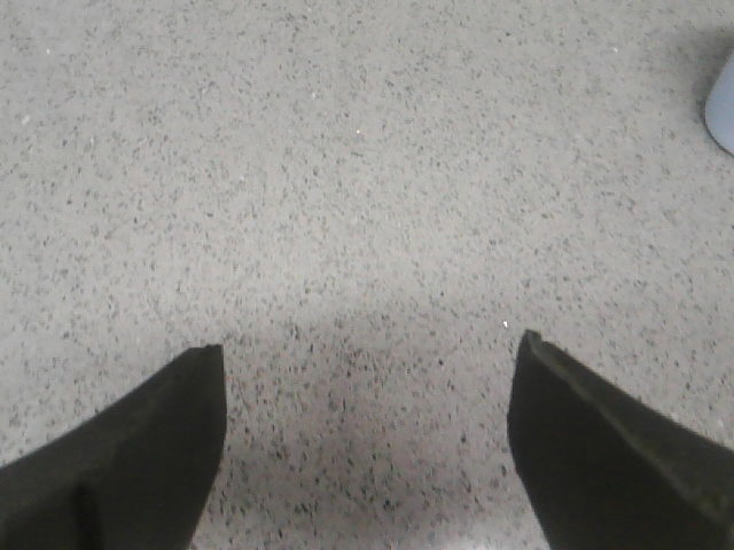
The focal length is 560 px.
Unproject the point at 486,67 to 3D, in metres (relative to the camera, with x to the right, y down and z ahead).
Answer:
(0.067, -0.103, 0.319)

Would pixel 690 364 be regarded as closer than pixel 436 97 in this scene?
Yes

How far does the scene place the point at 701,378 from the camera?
25.6 cm

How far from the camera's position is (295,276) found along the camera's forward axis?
0.260 metres

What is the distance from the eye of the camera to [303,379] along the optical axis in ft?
0.794

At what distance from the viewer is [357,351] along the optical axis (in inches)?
9.79

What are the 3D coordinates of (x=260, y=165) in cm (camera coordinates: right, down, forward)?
(-5.4, -4.2, 28.2)

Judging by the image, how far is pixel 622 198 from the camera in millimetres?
291

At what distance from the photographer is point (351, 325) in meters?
0.253

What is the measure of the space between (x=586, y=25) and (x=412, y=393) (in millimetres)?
243

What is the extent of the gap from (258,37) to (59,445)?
28.0 centimetres

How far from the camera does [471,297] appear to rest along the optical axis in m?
0.263

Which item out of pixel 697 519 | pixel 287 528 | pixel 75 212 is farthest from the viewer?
pixel 75 212

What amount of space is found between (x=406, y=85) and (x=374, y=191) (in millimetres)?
70

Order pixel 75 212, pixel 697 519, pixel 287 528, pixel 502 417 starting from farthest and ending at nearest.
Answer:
pixel 75 212, pixel 502 417, pixel 287 528, pixel 697 519

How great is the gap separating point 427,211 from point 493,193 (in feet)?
0.120

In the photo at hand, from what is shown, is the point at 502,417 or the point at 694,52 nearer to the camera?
the point at 502,417

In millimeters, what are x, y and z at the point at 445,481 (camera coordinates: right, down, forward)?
(32, 95, 230)

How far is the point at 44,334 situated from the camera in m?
0.241

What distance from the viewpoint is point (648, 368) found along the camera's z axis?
10.08 inches

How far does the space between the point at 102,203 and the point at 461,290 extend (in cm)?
17.4

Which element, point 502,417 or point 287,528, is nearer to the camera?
point 287,528

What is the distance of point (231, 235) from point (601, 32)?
0.247 m
